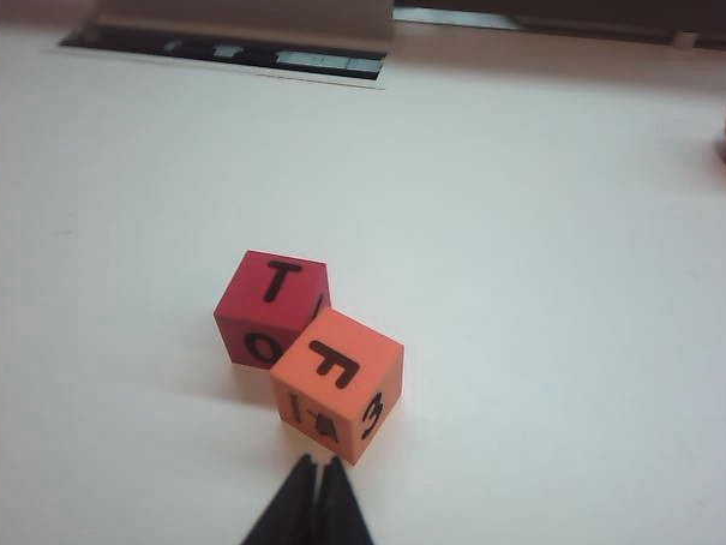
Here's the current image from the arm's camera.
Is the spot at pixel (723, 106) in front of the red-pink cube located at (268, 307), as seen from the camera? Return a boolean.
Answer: False
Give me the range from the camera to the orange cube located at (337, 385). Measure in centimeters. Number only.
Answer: 27.0
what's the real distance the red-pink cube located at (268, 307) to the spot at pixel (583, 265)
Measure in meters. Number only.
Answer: 0.227
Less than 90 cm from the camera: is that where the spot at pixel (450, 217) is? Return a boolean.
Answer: True
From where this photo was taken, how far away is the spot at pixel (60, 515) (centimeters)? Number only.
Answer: 28.1
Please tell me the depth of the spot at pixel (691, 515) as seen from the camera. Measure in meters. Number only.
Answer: 0.274
